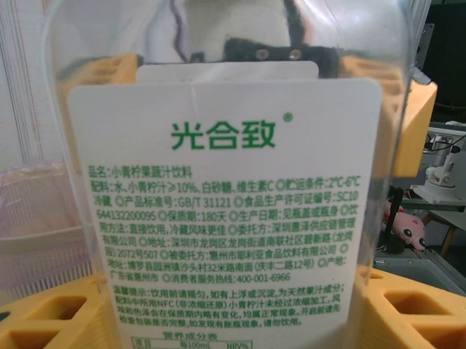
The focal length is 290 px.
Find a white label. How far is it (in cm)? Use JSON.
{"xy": [222, 204], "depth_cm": 5.8}
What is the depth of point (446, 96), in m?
0.784
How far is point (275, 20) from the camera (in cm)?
5.4
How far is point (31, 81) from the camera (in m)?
0.645
